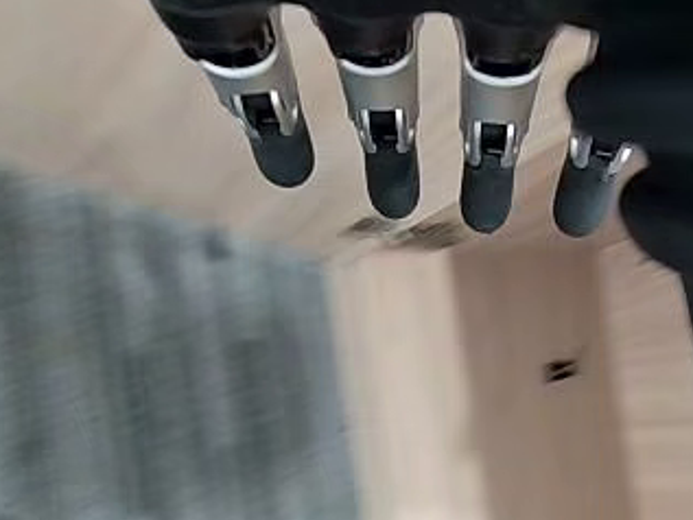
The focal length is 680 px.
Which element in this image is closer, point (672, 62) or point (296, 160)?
point (672, 62)

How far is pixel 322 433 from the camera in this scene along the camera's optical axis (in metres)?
0.68

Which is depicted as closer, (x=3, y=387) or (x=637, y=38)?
(x=637, y=38)

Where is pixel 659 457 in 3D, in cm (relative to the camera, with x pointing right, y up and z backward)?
(35.4, -22.1, -71.1)

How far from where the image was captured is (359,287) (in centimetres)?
67.1

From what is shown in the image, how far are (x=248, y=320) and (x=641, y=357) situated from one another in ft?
1.43

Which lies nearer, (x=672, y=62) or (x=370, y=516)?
(x=672, y=62)

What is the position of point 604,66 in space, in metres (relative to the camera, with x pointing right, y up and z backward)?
(0.024, 0.018, -0.065)

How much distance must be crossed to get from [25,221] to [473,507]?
474 millimetres

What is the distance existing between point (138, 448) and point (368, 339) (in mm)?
225

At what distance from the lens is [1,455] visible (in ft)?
1.82

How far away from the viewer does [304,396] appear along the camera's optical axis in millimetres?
677

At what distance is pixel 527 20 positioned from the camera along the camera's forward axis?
79 millimetres

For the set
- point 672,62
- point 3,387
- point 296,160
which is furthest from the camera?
point 3,387

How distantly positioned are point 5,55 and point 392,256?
0.35 m

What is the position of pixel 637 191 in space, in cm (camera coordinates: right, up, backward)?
(3.0, 0.7, -6.9)

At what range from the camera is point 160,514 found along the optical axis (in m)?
0.59

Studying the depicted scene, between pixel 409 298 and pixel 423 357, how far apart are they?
60mm

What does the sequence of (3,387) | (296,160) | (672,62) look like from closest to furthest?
(672,62), (296,160), (3,387)

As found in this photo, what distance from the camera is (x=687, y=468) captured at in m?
0.68

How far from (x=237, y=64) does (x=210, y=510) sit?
54.9cm

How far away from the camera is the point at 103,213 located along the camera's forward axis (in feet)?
2.09

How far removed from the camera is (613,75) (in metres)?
0.06
